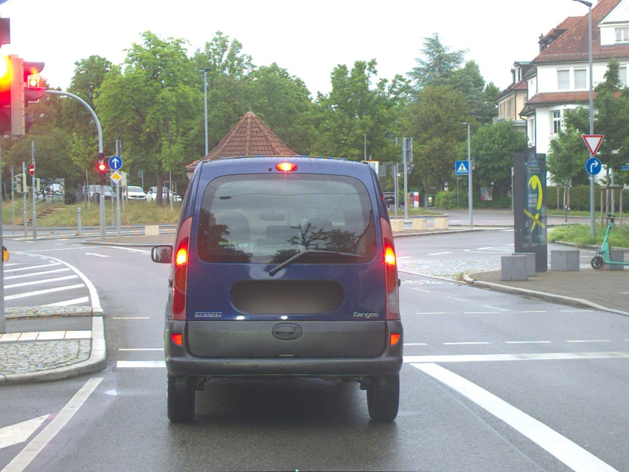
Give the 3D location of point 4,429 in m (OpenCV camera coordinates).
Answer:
(-2.13, 1.32, 9.26)

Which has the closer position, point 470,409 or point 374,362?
point 374,362

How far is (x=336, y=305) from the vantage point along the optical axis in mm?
8849

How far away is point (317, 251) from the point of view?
29.4ft

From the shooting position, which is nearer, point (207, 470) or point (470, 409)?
point (207, 470)

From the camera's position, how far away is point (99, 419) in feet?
31.3

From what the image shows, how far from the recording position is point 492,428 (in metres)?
9.41

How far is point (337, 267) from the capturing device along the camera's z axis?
8800mm

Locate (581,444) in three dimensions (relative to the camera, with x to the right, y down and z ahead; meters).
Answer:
(1.72, 1.33, 8.68)

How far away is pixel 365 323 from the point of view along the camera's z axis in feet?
28.7

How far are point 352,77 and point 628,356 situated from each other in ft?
219

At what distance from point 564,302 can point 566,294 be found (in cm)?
65

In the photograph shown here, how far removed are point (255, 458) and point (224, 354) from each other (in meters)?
0.79

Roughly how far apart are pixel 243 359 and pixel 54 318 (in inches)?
378

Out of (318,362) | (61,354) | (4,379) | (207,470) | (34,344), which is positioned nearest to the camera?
(207,470)

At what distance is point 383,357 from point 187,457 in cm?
145

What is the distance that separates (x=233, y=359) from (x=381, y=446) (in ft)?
3.61

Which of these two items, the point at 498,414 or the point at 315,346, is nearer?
the point at 315,346

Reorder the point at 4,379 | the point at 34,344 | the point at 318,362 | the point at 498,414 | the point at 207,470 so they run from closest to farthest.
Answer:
the point at 207,470 < the point at 318,362 < the point at 498,414 < the point at 4,379 < the point at 34,344

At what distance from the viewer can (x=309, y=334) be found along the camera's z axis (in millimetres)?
8760

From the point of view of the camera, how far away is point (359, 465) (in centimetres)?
803

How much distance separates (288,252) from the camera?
8796mm

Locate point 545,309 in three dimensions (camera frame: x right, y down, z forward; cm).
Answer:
(334, 105, 1945)
